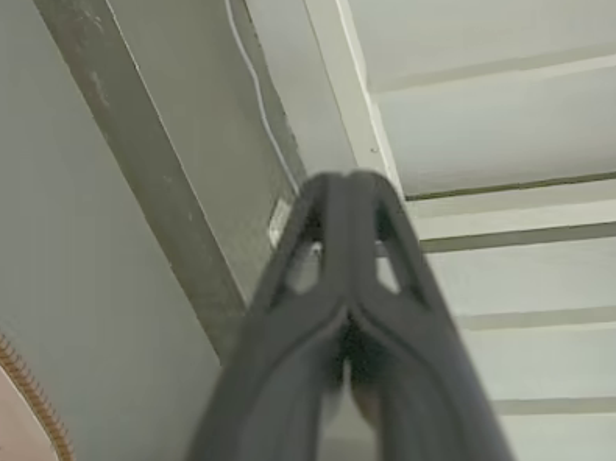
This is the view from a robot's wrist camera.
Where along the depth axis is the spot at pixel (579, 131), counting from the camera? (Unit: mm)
1113 millimetres or so.
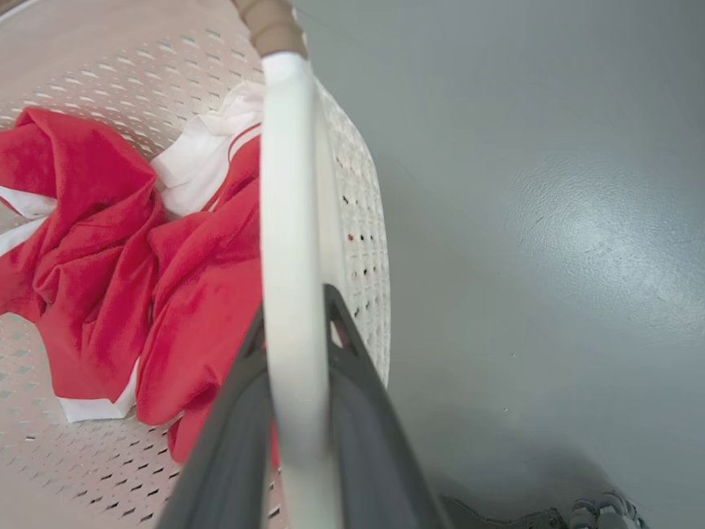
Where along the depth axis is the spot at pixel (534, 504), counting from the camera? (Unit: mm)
402 millimetres or so.
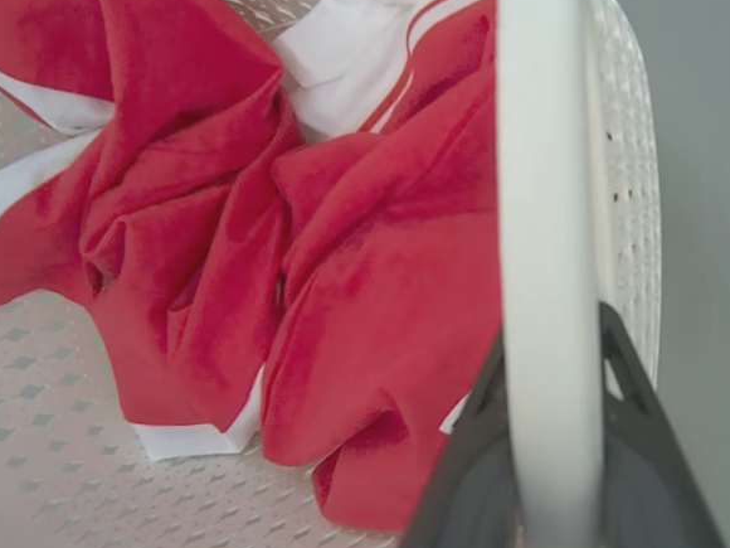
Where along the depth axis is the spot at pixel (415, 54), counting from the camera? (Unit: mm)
200 millimetres or so.
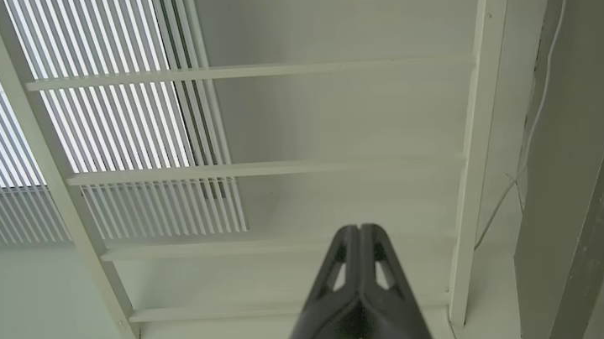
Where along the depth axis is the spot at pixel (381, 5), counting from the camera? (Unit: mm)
920 millimetres or so.
